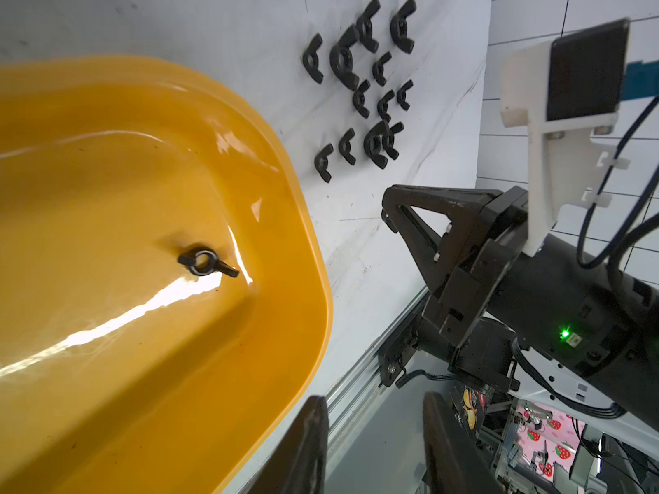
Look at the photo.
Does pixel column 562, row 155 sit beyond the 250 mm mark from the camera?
no

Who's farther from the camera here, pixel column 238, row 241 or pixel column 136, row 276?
pixel column 238, row 241

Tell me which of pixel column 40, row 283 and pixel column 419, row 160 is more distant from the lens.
pixel column 419, row 160

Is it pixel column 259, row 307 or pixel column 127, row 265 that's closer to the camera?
pixel column 127, row 265

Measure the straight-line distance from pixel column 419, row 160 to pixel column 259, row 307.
263 mm

